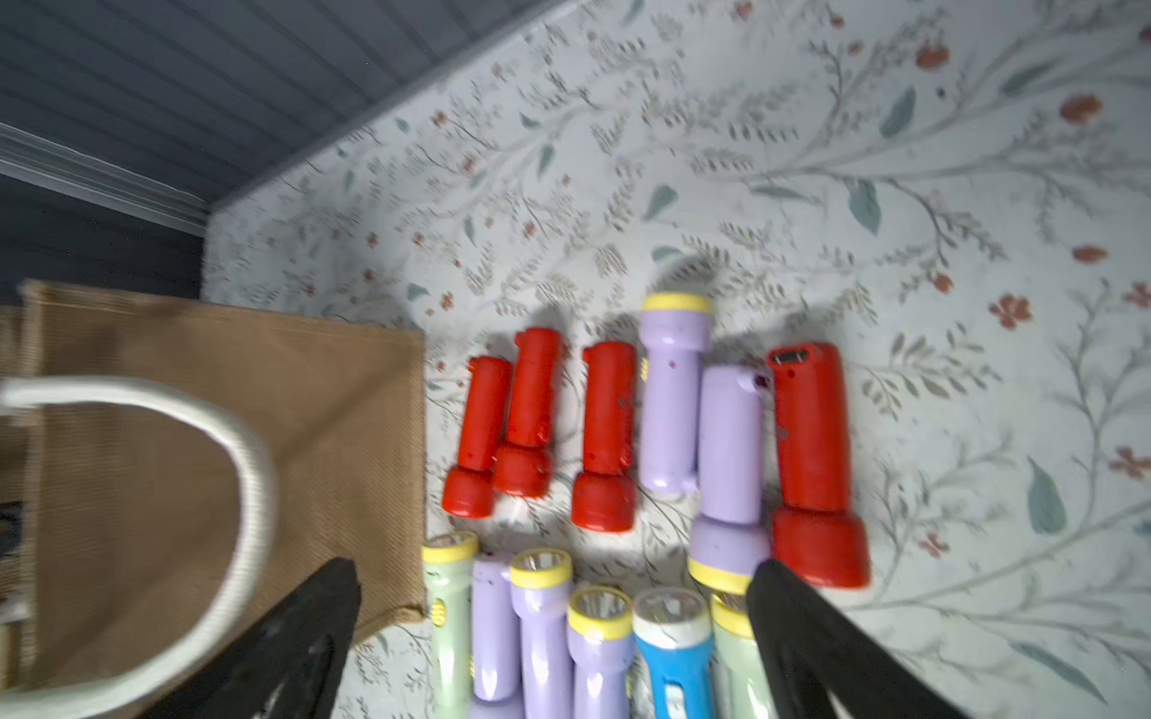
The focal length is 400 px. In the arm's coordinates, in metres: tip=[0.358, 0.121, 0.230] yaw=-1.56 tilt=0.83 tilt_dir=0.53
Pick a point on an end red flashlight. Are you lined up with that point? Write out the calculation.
End red flashlight: at (605, 488)
Spot straight below the gripper: (699, 507)
Error right in the picture ≈ -0.059 m
Error up in the picture ≈ 0.009 m
Picture right, in the arm's axes = (cos(yaw), sin(yaw)) = (cos(-1.56), sin(-1.56)) = (0.011, -1.000)
Picture up, in the arm's axes = (-sin(yaw), cos(yaw)) = (1.000, 0.011)
Move = error right · picture right + error up · picture up = -0.059 · (0.011, -1.000) + 0.009 · (1.000, 0.011) = (0.008, 0.059) m
Goal = tip + move = (0.358, 0.121) + (0.008, 0.059) = (0.366, 0.180) m
Distance to move = √(0.008² + 0.059²) = 0.060 m
Lined up (within 0.02 m)? 0.060 ≥ 0.02, so no
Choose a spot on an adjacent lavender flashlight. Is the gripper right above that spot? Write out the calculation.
Adjacent lavender flashlight: at (677, 316)
Spot straight below the gripper: (699, 507)
Error right in the picture ≈ -0.003 m
Error up in the picture ≈ 0.109 m
Picture right, in the arm's axes = (cos(yaw), sin(yaw)) = (cos(-1.56), sin(-1.56)) = (0.011, -1.000)
Picture up, in the arm's axes = (-sin(yaw), cos(yaw)) = (1.000, 0.011)
Move = error right · picture right + error up · picture up = -0.003 · (0.011, -1.000) + 0.109 · (1.000, 0.011) = (0.109, 0.004) m
Goal = tip + move = (0.358, 0.121) + (0.109, 0.004) = (0.467, 0.125) m
Distance to move = √(0.109² + 0.004²) = 0.109 m
Lined up (within 0.02 m)? 0.109 ≥ 0.02, so no
